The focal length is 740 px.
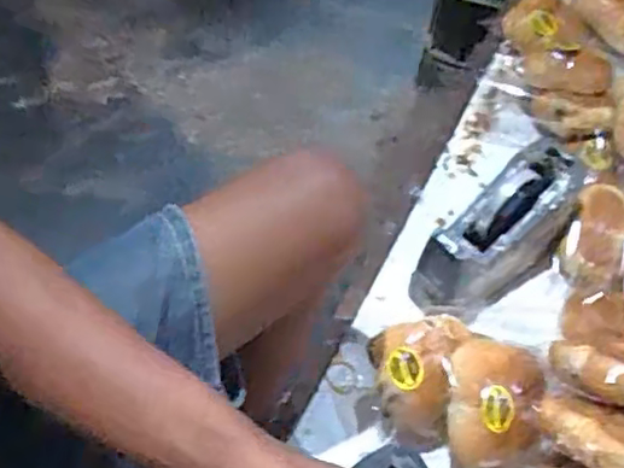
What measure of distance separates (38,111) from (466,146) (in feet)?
2.288

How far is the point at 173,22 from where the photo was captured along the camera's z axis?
134.2 cm

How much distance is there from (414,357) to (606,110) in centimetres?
38.3

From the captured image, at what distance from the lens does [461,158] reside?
0.901 m

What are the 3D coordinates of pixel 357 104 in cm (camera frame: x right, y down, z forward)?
(7.5, -21.0, 124.1)

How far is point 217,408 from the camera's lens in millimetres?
403

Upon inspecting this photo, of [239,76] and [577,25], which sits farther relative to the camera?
[239,76]

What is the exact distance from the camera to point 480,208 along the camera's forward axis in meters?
0.775

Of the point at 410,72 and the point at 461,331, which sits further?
the point at 410,72

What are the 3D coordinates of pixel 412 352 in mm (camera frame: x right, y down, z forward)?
(91, 108, 669)

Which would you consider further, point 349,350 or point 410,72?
point 410,72

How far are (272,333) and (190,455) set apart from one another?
218 mm

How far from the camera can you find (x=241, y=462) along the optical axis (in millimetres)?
388

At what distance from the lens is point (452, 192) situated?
88.2cm

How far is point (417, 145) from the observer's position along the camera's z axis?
1.133 m

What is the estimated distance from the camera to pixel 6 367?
0.426 meters

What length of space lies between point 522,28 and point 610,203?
0.305m

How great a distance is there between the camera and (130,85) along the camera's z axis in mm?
1238

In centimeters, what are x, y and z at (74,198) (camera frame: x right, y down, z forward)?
(-34.6, -5.0, 109.4)

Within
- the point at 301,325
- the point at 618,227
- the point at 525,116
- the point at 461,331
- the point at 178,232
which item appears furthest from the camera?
the point at 525,116

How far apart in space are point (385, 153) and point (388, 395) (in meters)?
0.557

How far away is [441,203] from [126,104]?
0.588 meters

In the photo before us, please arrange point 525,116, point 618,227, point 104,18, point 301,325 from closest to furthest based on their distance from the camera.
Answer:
point 301,325 < point 618,227 < point 525,116 < point 104,18
